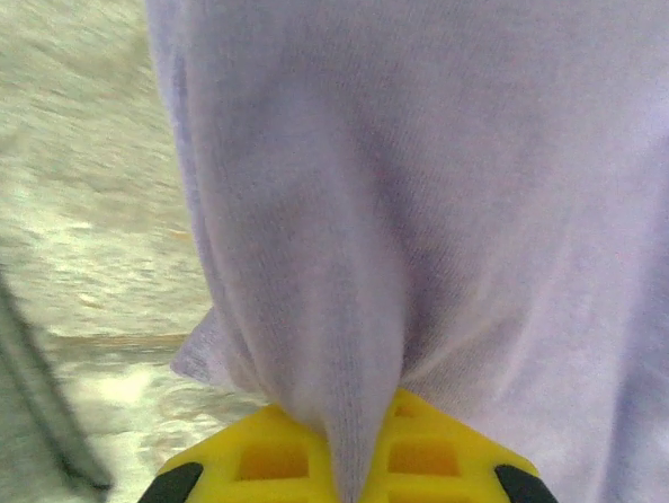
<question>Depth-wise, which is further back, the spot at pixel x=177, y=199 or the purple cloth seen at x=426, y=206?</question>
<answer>The spot at pixel x=177, y=199 is further.</answer>
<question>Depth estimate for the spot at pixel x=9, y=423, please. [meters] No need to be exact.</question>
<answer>0.17 meters from the camera.</answer>
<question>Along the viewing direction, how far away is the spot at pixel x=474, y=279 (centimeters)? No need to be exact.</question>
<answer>Depth: 13 centimeters.</answer>
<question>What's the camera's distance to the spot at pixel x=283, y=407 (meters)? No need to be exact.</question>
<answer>Maybe 0.08 meters.</answer>
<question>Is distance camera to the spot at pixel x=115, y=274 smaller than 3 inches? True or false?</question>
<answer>False.</answer>
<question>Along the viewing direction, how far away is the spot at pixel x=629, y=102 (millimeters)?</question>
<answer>The depth is 125 millimeters.</answer>
